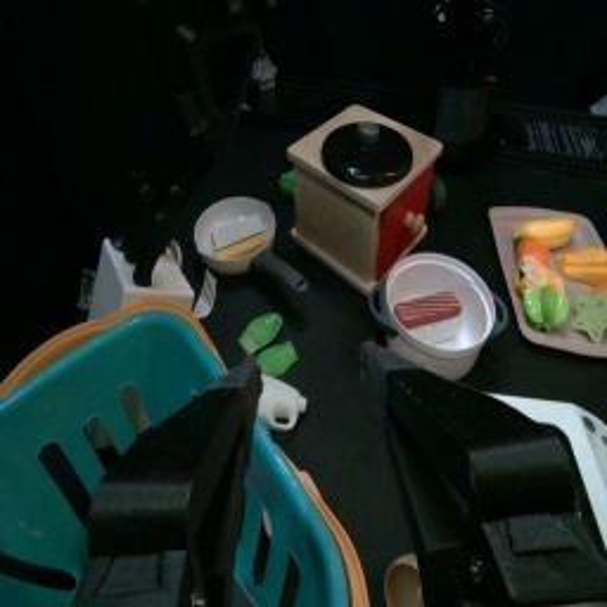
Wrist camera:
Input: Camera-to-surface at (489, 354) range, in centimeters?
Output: 37.9 centimeters
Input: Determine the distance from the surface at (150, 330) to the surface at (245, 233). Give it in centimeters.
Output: 21.3 centimeters
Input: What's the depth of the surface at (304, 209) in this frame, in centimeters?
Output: 45.8 centimeters
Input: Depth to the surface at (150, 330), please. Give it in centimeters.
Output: 26.5 centimeters
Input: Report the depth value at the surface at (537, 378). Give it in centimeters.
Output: 36.3 centimeters
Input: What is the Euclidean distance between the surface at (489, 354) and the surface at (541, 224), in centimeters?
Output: 14.8 centimeters
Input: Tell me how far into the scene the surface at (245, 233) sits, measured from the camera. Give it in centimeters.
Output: 45.8 centimeters
